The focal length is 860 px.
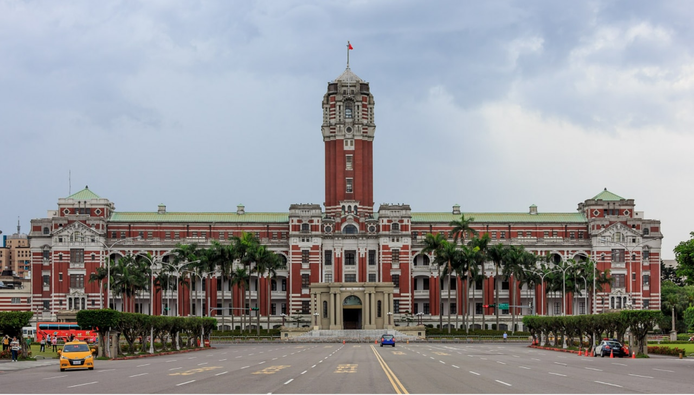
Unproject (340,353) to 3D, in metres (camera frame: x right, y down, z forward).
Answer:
(-0.55, 13.67, 75.25)

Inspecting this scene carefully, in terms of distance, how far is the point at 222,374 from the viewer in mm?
44000

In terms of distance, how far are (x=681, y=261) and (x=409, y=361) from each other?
21.6 meters

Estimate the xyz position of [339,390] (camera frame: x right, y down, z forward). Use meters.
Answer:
(-0.28, 7.48, 33.31)

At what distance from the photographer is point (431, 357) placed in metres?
64.9

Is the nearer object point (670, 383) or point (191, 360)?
point (670, 383)

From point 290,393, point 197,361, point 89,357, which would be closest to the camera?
point 290,393

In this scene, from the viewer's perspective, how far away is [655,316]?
221ft

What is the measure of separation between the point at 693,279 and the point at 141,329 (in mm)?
45438

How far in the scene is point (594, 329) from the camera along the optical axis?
76.4 m

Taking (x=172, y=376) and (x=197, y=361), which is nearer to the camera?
(x=172, y=376)

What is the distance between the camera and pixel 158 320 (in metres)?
79.2

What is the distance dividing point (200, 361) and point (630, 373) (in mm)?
31133

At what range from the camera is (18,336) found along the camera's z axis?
6519cm

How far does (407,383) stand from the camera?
36.5 metres

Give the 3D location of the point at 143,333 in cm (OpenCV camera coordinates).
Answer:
(-1816, 1219, 7675)

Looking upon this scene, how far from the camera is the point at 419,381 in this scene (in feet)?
125

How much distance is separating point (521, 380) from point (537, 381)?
829 mm

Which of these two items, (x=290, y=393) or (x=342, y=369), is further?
(x=342, y=369)

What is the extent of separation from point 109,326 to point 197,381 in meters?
30.5

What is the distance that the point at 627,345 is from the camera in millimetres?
76562

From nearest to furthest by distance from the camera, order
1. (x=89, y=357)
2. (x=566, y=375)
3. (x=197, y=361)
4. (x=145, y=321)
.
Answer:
(x=566, y=375) < (x=89, y=357) < (x=197, y=361) < (x=145, y=321)

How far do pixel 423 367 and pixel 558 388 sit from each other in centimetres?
1718
